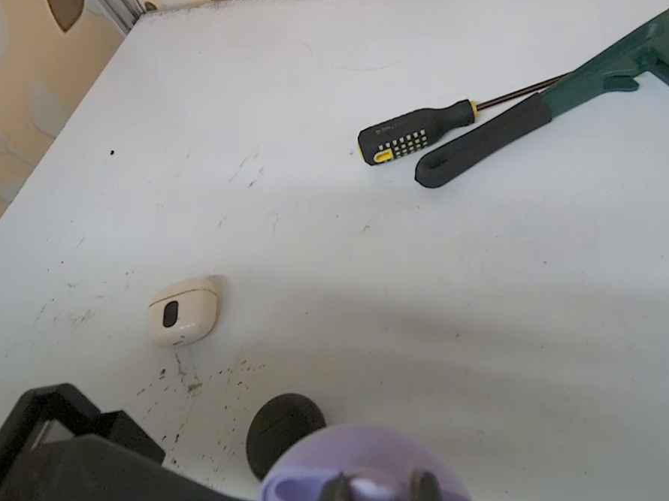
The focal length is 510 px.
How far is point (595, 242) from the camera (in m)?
0.31
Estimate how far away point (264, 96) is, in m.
0.51
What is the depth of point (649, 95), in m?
0.36
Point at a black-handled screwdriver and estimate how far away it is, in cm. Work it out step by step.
Pixel: (416, 129)
Opposite edges: (360, 151), (568, 74)
Apparent size = sqrt((568 - 360)^2 + (151 - 74)^2) = 222 px
True size ≈ 16.8 cm
Depth = focal length * true size / apparent size = 510 * 16.8 / 222 = 38.6 cm
